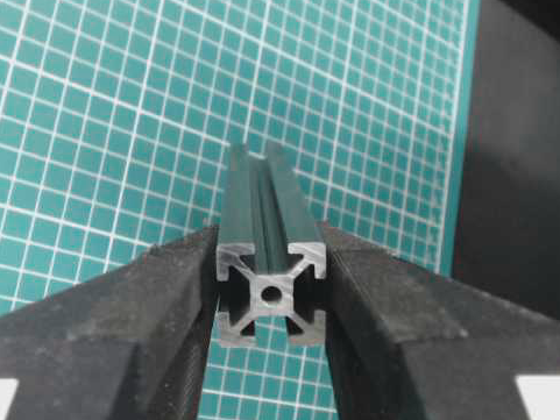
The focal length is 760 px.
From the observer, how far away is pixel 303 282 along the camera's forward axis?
0.142 meters

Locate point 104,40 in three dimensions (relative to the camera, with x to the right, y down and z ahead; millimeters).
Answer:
(-62, -60, 264)

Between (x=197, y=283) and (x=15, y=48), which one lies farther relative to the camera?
(x=15, y=48)

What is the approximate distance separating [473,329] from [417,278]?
2.2cm

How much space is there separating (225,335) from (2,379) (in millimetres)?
65

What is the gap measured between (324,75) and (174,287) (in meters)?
0.235

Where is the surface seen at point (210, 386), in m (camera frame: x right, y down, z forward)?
(-0.026, 0.066, 0.282)

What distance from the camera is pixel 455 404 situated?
78mm

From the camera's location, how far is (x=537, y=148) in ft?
1.371

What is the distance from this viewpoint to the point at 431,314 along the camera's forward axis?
0.096m

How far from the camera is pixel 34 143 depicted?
0.808ft

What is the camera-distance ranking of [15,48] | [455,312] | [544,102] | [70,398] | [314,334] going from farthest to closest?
1. [544,102]
2. [15,48]
3. [314,334]
4. [455,312]
5. [70,398]

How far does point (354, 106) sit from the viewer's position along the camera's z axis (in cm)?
33.6

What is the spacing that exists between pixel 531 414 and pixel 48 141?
20.4cm

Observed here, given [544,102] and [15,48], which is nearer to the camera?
[15,48]

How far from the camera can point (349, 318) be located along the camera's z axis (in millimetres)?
114

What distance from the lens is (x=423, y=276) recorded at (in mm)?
115

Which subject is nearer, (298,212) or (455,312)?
(455,312)

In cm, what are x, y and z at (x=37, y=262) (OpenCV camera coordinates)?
(-7.9, 1.7, 24.4)

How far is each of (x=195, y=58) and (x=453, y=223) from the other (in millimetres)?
157

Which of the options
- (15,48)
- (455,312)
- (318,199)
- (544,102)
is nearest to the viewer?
(455,312)

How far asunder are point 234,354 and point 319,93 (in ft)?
0.380

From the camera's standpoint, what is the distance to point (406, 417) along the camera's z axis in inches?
3.20
